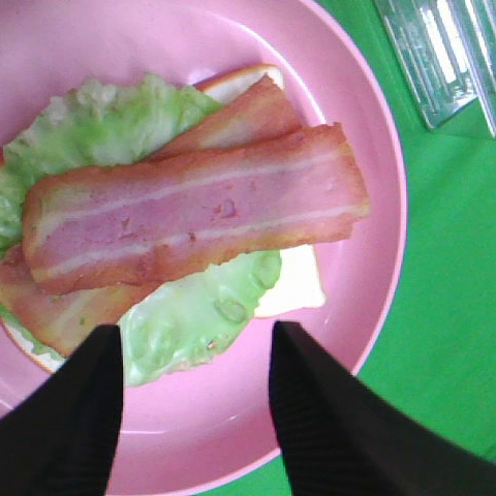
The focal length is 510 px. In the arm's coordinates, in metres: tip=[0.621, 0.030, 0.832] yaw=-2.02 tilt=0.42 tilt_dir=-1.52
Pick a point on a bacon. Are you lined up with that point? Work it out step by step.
Bacon: at (142, 222)
Where the gripper would land: (121, 282)
Gap right in the picture: about 0.007 m
Gap up in the picture: about 0.021 m
Picture right, in the arm's axes = (cos(yaw), sin(yaw)) = (cos(-2.02), sin(-2.02)) = (-0.434, -0.901)
Picture up, in the arm's axes = (-sin(yaw), cos(yaw)) = (0.901, -0.434)
Move = gap right * picture right + gap up * picture up = 0.007 * (-0.434, -0.901) + 0.021 * (0.901, -0.434) = (0.016, -0.015) m
Goal = tip + move = (0.621, 0.030) + (0.016, -0.015) = (0.637, 0.015) m
Length of the move = sqrt(0.016^2 + (-0.015)^2) = 0.022 m
Lined up (within 0.02 m)? 0.022 >= 0.02, so no
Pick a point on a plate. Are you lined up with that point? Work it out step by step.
Plate: at (197, 426)
Where the gripper would land: (121, 282)
Gap right in the picture: about 0.038 m
Gap up in the picture: about -0.073 m
Picture right, in the arm's axes = (cos(yaw), sin(yaw)) = (cos(-2.02), sin(-2.02)) = (-0.434, -0.901)
Picture up, in the arm's axes = (-sin(yaw), cos(yaw)) = (0.901, -0.434)
Move = gap right * picture right + gap up * picture up = 0.038 * (-0.434, -0.901) + (-0.073) * (0.901, -0.434) = (-0.082, -0.003) m
Goal = tip + move = (0.621, 0.030) + (-0.082, -0.003) = (0.539, 0.027) m
Length of the move = sqrt((-0.082)^2 + (-0.003)^2) = 0.082 m
Lined up (within 0.02 m)? 0.082 >= 0.02, so no
